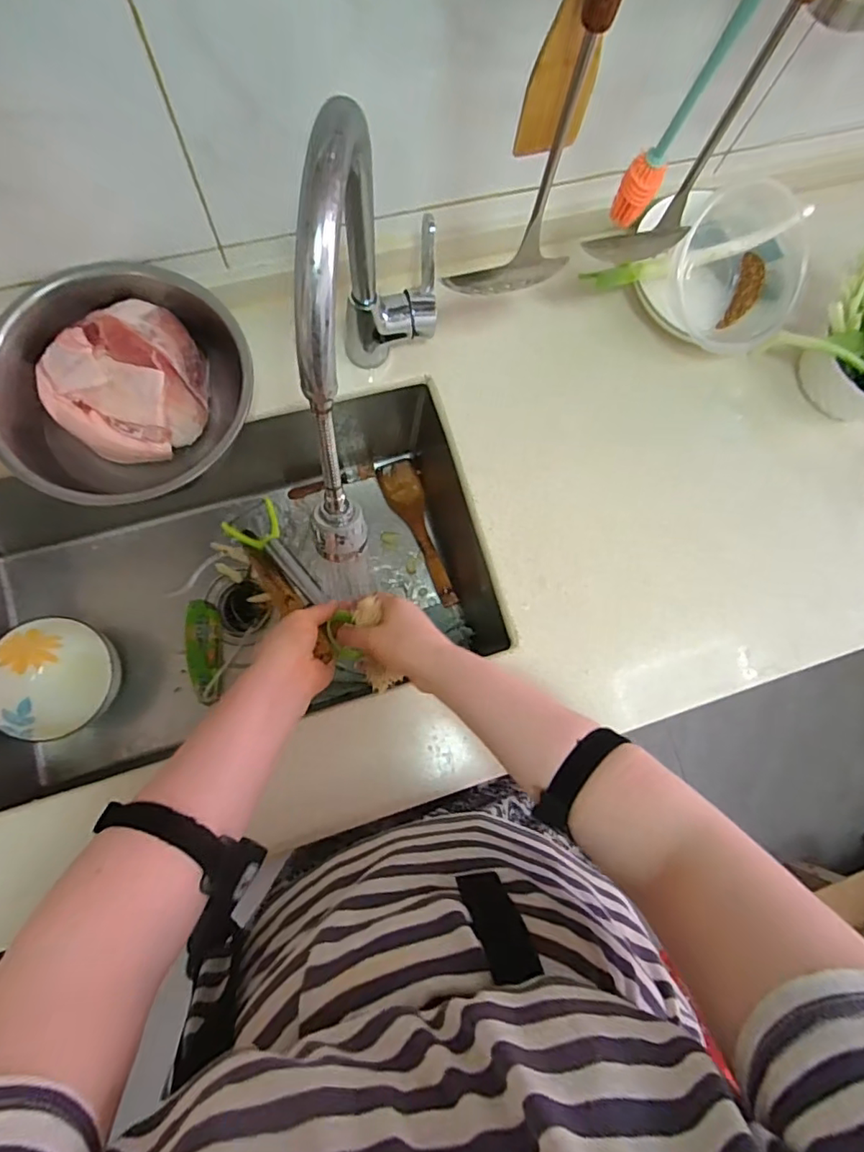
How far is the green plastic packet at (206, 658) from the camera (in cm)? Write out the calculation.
Edges: (203, 600), (203, 704)
Physical span across the line of sight: about 15.0 cm
Span in pixels = 704 - 600 = 104 px
Focal length: about 550 px
Distance from the camera = focal length * physical span / span in pixels = 550 * 15.0 / 104 = 79.3 cm
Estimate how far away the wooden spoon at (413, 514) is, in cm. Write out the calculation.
Edges: (391, 463), (452, 605)
Physical span across the line of sight: about 23.9 cm
Span in pixels = sqrt((452 - 391)^2 + (605 - 463)^2) = 155 px
Distance from the camera = focal length * physical span / span in pixels = 550 * 23.9 / 155 = 84.8 cm
